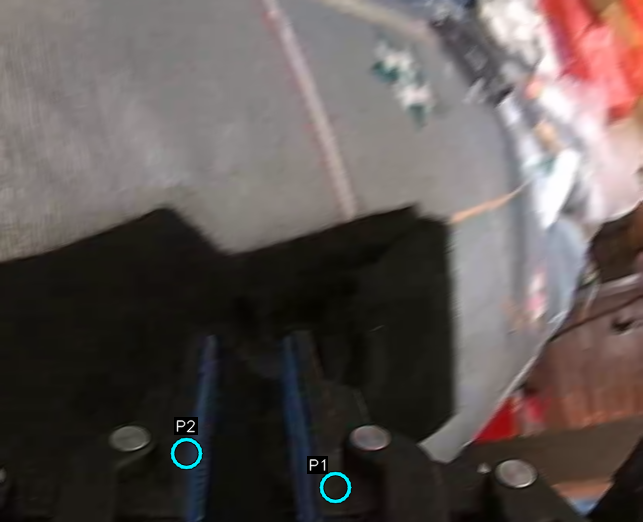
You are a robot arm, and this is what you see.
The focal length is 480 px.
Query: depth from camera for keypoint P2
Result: Approximately 0.078 meters.
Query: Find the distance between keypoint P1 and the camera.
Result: Approximately 0.075 meters.
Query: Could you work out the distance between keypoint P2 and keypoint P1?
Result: 0.026 meters or so.
